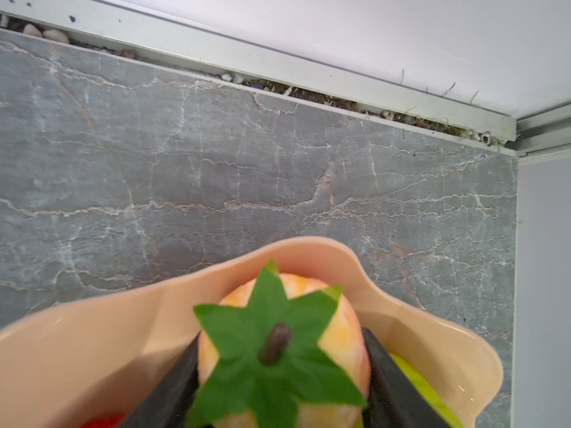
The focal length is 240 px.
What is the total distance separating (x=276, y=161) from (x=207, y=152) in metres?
0.044

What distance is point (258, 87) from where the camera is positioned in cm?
17.4

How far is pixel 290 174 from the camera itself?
0.160 m

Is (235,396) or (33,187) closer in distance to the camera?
(235,396)

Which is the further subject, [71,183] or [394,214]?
[394,214]

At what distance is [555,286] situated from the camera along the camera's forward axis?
0.771 ft

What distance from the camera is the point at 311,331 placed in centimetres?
6.9

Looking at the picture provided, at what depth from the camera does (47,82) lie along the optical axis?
126 millimetres

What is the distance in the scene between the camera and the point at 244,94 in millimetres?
152

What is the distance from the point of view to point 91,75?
131 mm

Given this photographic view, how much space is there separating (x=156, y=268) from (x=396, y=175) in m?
0.173

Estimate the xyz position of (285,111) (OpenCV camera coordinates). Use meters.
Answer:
(0.000, -0.064, 0.159)

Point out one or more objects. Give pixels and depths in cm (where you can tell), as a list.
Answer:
- peach-yellow fruit (340, 341): 6.9 cm
- peach bowl (85, 334)

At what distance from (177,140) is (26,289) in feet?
0.343

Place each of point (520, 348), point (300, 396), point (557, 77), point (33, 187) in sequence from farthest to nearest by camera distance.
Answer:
1. point (520, 348)
2. point (557, 77)
3. point (33, 187)
4. point (300, 396)

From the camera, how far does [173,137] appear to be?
141mm

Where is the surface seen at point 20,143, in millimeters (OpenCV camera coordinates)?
(-138, -35, 122)

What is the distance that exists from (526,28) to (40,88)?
0.893 feet
